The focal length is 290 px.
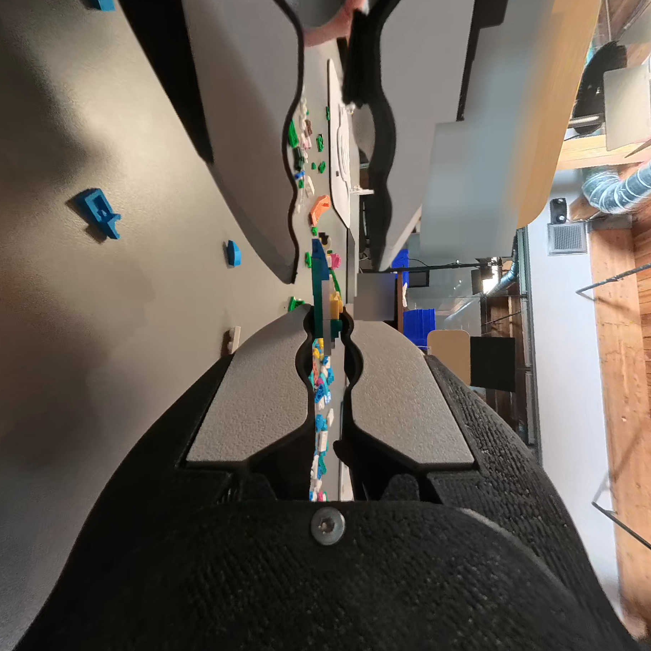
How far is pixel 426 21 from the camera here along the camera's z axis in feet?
0.245

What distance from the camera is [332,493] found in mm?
438

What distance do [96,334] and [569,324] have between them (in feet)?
14.624

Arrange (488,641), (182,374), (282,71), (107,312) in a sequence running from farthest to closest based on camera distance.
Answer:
(182,374) → (107,312) → (282,71) → (488,641)

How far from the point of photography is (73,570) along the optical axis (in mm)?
48

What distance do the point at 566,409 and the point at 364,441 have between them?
440.6 centimetres

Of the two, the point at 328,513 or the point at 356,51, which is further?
the point at 356,51

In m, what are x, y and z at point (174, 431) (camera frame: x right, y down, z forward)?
(-0.036, 0.025, 0.069)

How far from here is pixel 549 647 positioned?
3.7 cm

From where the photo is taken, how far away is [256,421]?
72 mm

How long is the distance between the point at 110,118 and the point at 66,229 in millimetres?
48

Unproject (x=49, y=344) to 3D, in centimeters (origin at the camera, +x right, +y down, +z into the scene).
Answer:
(-8.3, 0.6, 8.9)

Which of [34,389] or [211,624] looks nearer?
[211,624]

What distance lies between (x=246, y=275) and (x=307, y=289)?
0.137 metres

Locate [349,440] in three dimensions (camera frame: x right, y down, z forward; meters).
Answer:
(0.006, 0.030, 0.074)

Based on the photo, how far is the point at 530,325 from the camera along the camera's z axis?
352.3cm

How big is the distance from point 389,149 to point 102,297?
0.112 metres

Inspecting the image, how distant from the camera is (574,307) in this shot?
11.140 feet

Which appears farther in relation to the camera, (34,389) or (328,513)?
(34,389)

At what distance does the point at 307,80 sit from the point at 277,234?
1.134 ft

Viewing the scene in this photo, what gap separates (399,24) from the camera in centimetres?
7.4

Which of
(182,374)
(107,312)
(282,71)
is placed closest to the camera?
(282,71)

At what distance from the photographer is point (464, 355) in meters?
1.645
